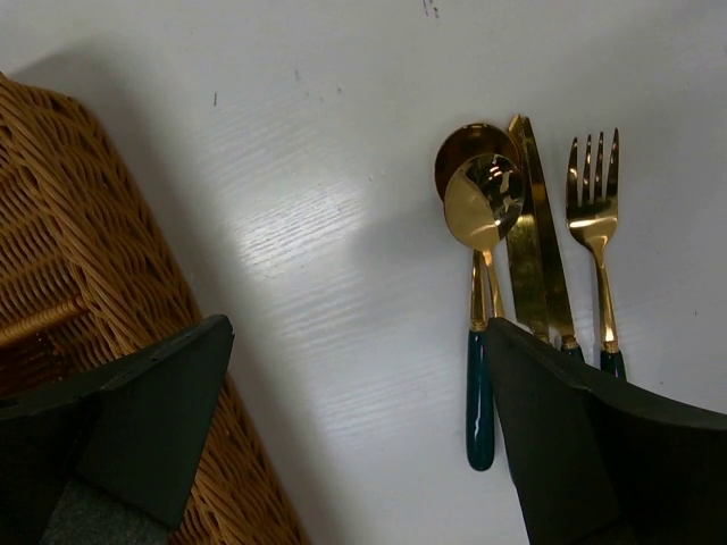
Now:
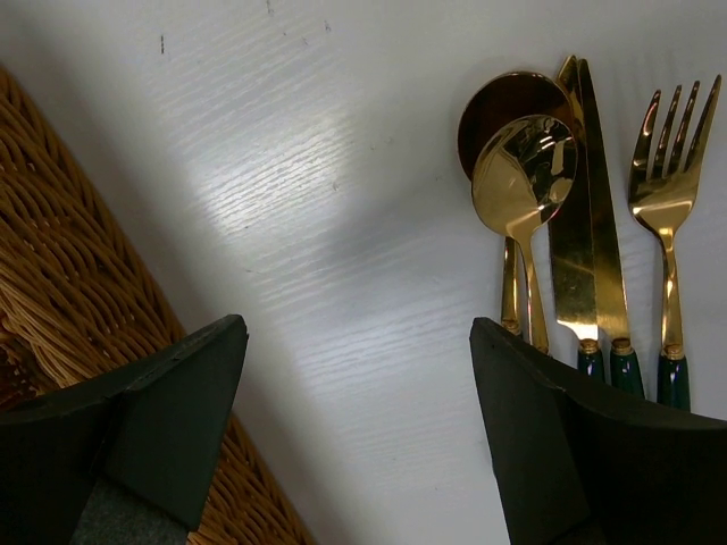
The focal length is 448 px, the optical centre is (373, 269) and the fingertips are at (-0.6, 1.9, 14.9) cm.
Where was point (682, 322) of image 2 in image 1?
[615, 320]
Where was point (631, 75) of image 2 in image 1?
[561, 131]
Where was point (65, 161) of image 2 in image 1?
[129, 183]
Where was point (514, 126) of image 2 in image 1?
[472, 160]
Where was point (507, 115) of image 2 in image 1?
[468, 153]
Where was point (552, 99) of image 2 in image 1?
[502, 143]
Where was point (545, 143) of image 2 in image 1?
[495, 172]
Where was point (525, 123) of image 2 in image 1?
[479, 157]
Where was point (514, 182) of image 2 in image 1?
[474, 198]
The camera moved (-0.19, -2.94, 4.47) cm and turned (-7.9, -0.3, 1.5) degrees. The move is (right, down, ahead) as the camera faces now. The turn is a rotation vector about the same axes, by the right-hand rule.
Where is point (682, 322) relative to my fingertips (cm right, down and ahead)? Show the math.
Match in image 1: (615, 320)
Lens distortion: small
Without the rotation = (615, 320) rotated by (7.9, 0.3, -1.5) degrees = (617, 252)
Disparity in y = 252 - 322 = -70 px
Pixels from centre = 252 - 269 = -17 px
Depth = (focal length * move down - pixels from centre * move ahead) / disparity = (448 * (-2.94) - (-17) * 4.47) / (-70) = (-1317.12 - (-75.99)) / (-70) = -1241.13 / (-70) = 17.7 cm
Right of the camera ~ 12.4 cm
Down from the camera ~ 2.1 cm
From the fingertips = (right, down, depth) - fingertips = (12.4, 2.1, 17.7) - (-0.6, 1.9, 14.9) = (13.0, 0.2, 2.8) cm
Would closing now pinch that exact spot? no
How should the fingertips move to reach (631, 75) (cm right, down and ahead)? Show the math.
Match in image 1: (561, 131)
Lens distortion: small
Without the rotation = (561, 131) rotated by (7.9, 0.3, -1.5) degrees = (570, 54)
Disparity in x = 570 - 631 = -61 px
Pixels from centre = 570 - 373 = 197 px
Depth = (focal length * move right - pixels from centre * move ahead) / disparity = (448 * (-0.19) - 197 * 4.47) / (-61) = (-85.12 - 880.59) / (-61) = -965.71 / (-61) = 15.8 cm
Right of the camera = (x - centre x) * depth / focal length = (631 - 373) * 15.8 / 448 = 9.1 cm
Down from the camera = (y - centre y) * depth / focal length = (75 - 269) * 15.8 / 448 = -6.8 cm
From the fingertips = (right, down, depth) - fingertips = (9.1, -6.8, 15.8) - (-0.6, 1.9, 14.9) = (9.7, -8.7, 0.9) cm
Would closing now pinch that exact spot? no
